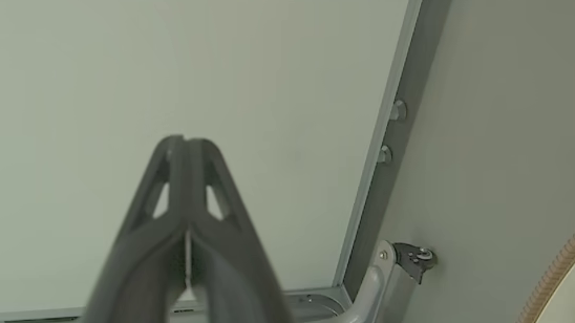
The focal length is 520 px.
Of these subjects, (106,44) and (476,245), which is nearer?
(106,44)

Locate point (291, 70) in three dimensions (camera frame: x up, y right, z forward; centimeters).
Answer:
(13.5, 0.5, 77.9)

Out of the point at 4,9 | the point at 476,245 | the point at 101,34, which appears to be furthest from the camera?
the point at 476,245

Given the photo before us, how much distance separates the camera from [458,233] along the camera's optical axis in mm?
846

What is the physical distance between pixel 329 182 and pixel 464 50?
11.75 inches

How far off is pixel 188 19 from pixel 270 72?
15.2 cm

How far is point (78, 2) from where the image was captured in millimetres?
621

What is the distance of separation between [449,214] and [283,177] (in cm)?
25.3

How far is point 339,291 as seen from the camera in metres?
1.092

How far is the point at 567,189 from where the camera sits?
2.152 feet

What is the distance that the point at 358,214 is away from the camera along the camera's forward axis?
1.001m

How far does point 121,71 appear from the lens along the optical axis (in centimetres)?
69.7

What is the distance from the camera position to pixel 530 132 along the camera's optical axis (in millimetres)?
698

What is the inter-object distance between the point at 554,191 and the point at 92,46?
0.592 metres

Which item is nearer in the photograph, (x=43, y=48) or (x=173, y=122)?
(x=43, y=48)

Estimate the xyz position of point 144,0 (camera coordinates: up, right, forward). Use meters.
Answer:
(0.214, -0.186, 0.648)

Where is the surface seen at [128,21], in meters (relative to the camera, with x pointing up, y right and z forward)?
(0.189, -0.211, 0.658)

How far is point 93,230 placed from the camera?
84.5 centimetres

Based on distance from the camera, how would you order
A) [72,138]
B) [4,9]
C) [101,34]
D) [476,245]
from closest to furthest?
[4,9] → [101,34] → [72,138] → [476,245]

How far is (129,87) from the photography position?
0.715 metres

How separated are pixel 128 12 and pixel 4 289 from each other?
569mm

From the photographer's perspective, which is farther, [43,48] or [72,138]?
[72,138]

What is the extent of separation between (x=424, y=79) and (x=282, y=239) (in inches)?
14.59
